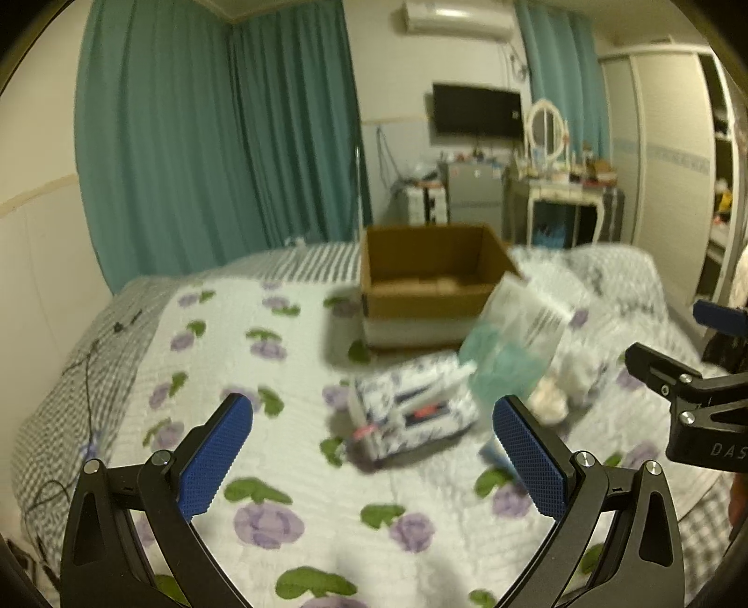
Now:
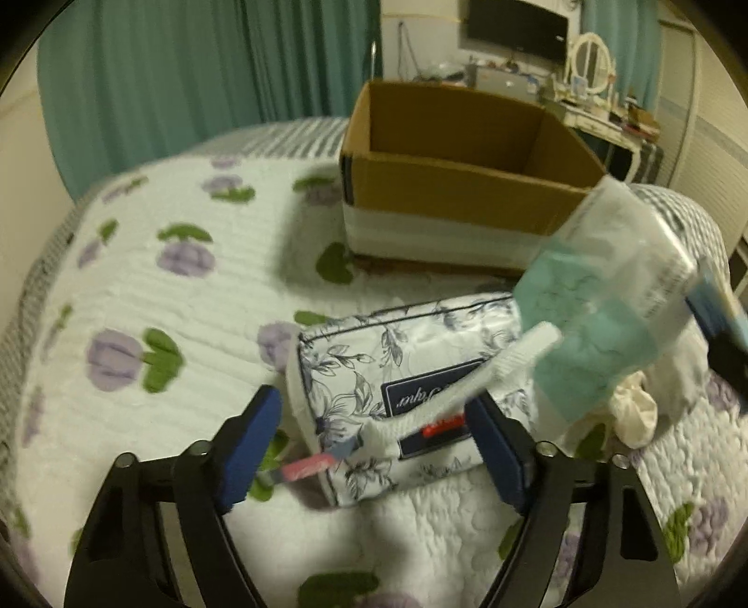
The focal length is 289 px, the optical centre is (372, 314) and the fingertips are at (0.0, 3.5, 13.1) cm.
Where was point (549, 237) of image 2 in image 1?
[477, 318]
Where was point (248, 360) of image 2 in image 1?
[319, 404]
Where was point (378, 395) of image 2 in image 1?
[392, 400]
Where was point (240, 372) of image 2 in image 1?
[316, 410]
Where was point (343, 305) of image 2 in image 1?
[365, 374]
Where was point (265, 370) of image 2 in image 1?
[329, 409]
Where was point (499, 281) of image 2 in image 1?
[451, 349]
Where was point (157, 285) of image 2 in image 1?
[255, 365]
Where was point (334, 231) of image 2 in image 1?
[355, 332]
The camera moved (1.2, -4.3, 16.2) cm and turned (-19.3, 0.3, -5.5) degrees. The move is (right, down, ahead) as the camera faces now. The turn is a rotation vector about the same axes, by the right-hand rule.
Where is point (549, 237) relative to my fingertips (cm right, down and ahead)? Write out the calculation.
Same point in image 1: (477, 318)
Lens distortion: too large to triangulate
Depth ≈ 18.3 cm
Right of the camera ≈ 13.3 cm
Down from the camera ≈ -5.8 cm
From the fingertips = (right, down, depth) − fingertips = (13.3, -5.8, 18.3) − (0.0, 3.5, 13.1) = (13.3, -9.3, 5.2) cm
Between the fingers? no
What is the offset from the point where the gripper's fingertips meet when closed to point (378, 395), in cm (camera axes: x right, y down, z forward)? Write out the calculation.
Same point in image 1: (392, 400)
Lens distortion: small
With the camera's turn undone = (392, 400) rotated by (19.3, -0.3, 5.5) degrees = (386, 302)
Parallax in y = 302 − 395 = -93 px
Pixels from centre = 302 − 314 = -12 px
Depth = (focal length × move down − pixels from centre × move ahead) ÷ parallax = (289 × (-4.3) − (-12) × 16.2) ÷ (-93) = (-1242.7 − (-194.4)) ÷ (-93) = -1048.3 ÷ (-93) = 11.3 cm
Right of the camera = (x − centre x) × depth ÷ focal length = (378 − 372) × 11.3 ÷ 289 = 0.2 cm
Down from the camera = (y − centre y) × depth ÷ focal length = (395 − 314) × 11.3 ÷ 289 = 3.2 cm
From the fingertips = (right, down, depth) − fingertips = (0.2, 3.2, 11.3) − (0.0, 3.5, 13.1) = (0.2, -0.3, -1.8) cm
Between the fingers? yes
